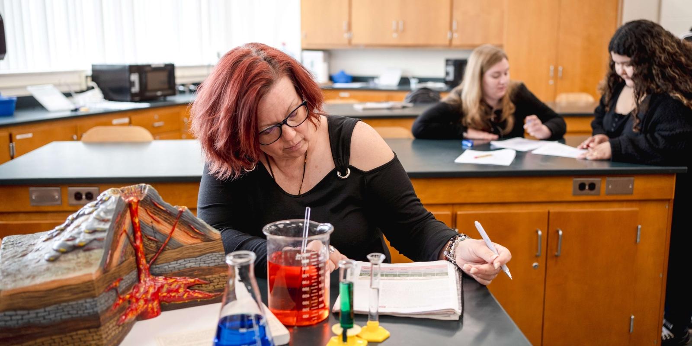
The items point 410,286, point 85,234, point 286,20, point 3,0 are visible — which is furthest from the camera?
point 286,20

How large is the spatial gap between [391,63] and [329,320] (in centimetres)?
602

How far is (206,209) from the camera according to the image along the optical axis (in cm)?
146

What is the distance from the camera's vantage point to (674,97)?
240 centimetres

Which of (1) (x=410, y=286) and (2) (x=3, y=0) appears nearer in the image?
(1) (x=410, y=286)

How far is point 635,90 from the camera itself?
8.23 feet

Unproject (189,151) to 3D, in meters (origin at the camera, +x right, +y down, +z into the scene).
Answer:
(-0.72, -0.10, 2.69)

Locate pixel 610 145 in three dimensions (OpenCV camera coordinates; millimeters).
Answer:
(1127, -117, 2482)

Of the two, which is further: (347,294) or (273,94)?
(273,94)

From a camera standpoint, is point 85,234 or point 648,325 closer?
point 85,234

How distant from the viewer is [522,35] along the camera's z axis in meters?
5.87

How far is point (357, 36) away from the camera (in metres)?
6.44

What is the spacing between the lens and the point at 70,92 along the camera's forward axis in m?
4.71

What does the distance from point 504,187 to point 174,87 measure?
355 cm

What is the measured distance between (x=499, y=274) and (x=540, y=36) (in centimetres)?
410

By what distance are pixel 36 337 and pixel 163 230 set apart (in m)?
0.26

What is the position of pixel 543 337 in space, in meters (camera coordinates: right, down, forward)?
(0.83, 0.69, 2.44)

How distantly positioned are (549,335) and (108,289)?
2.00 meters

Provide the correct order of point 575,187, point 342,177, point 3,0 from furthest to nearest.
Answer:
point 3,0
point 575,187
point 342,177

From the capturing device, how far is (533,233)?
242 centimetres

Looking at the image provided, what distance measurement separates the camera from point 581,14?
5789 millimetres

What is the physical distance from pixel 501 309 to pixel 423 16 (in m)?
5.53

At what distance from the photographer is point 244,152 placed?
1.38 meters
